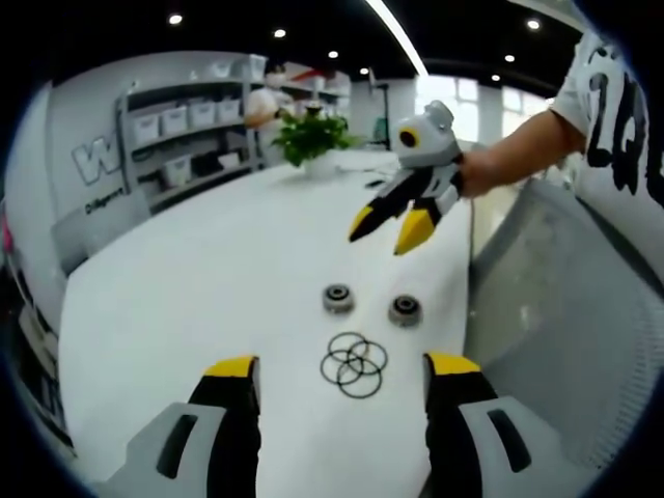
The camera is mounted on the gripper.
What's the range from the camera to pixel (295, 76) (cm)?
298.7 centimetres

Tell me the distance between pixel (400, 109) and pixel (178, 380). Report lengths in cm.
550.5 centimetres

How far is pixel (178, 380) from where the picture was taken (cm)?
17.6 centimetres

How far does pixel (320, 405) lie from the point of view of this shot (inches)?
6.7 inches

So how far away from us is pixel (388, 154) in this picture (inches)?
67.9 inches

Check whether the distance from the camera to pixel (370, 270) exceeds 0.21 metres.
yes

